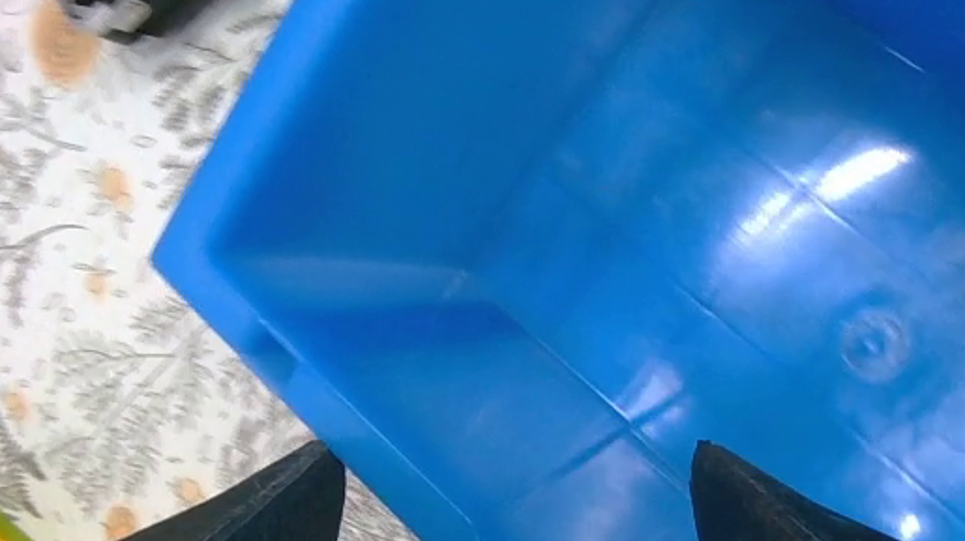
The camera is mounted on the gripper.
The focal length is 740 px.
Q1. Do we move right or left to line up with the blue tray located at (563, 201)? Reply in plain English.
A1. Right, that's it.

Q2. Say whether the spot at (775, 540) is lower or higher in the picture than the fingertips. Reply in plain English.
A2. The spot at (775, 540) is lower in the picture.

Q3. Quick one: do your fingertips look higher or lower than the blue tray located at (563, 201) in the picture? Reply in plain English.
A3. In the picture, the fingertips appear lower than the blue tray located at (563, 201).

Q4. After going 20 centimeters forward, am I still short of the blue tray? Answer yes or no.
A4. no

